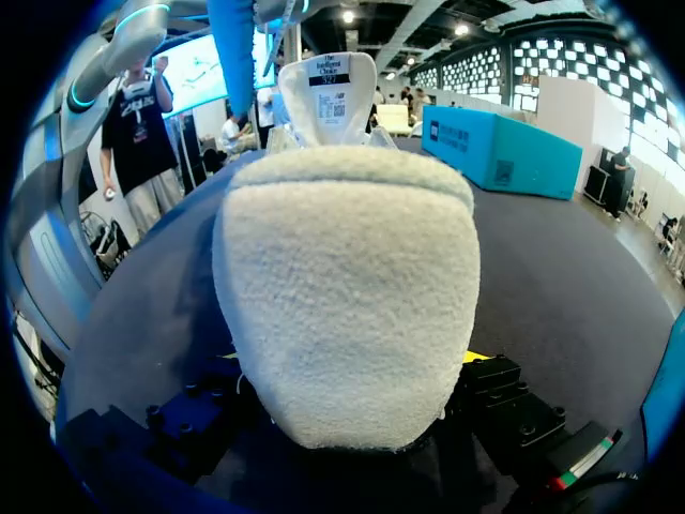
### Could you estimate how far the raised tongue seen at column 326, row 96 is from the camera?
About 13.5 cm from the camera.

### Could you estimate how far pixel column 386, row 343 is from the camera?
About 5.0 cm from the camera.

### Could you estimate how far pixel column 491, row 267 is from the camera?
About 18.8 cm from the camera.

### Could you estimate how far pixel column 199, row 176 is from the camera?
About 228.9 cm from the camera.

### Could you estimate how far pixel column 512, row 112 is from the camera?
About 392.4 cm from the camera.

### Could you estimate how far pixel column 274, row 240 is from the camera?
About 4.4 cm from the camera.

